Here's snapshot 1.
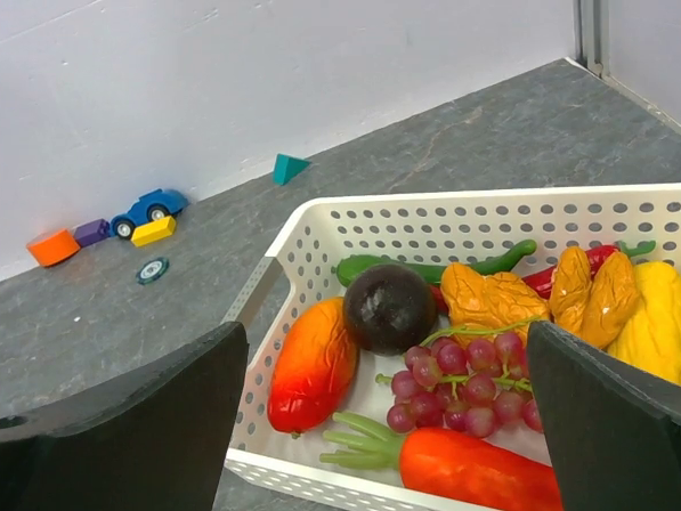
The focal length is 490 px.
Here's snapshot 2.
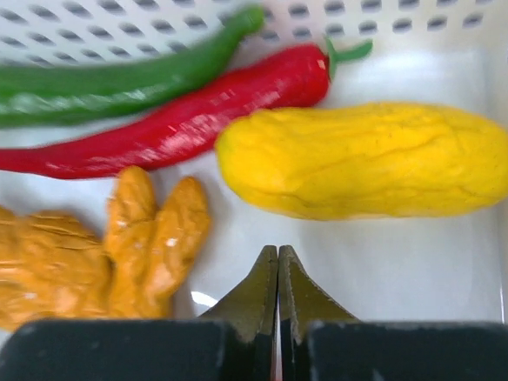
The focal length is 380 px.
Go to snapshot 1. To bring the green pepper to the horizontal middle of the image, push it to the left.
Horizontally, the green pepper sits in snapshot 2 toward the left.
